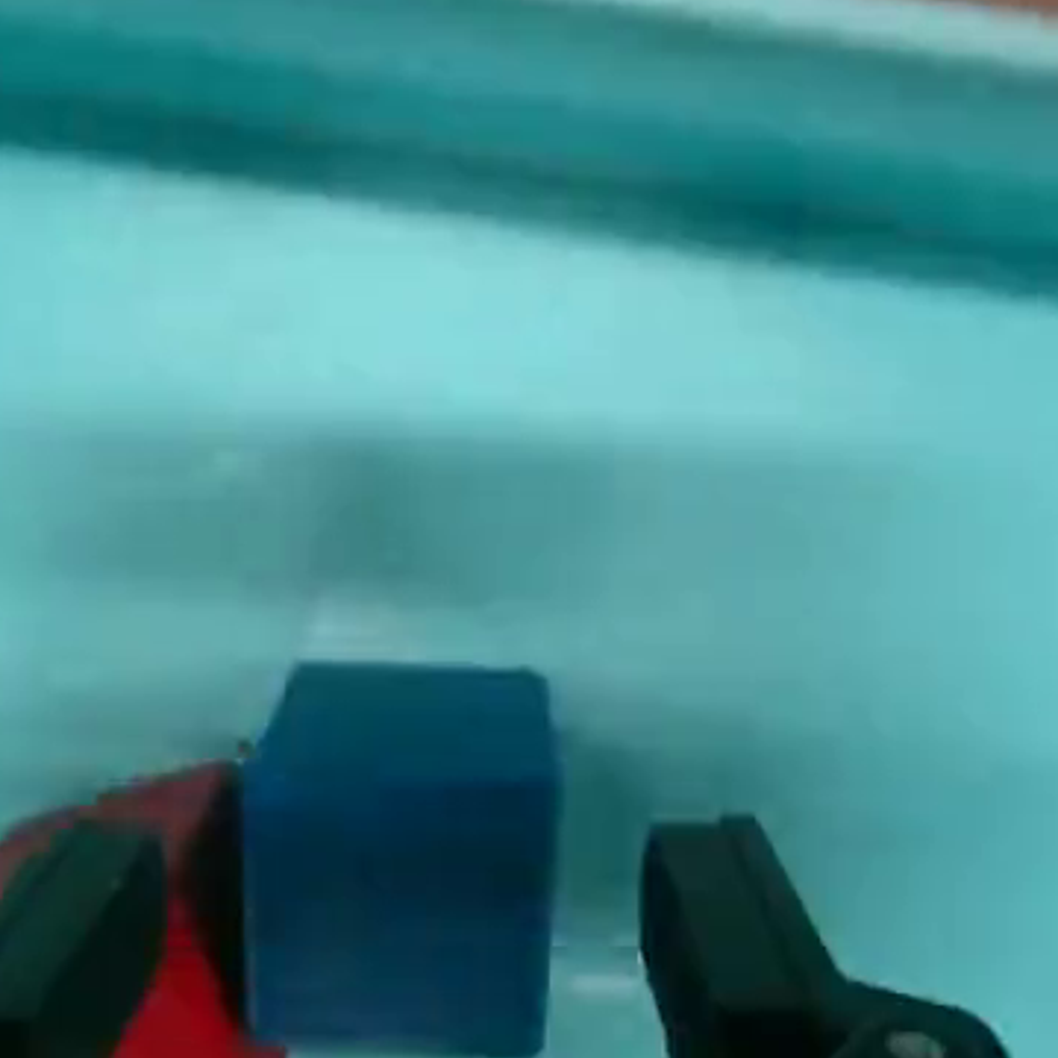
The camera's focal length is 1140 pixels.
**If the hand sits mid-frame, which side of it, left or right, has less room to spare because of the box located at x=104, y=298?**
left

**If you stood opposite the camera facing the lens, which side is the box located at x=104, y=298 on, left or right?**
right

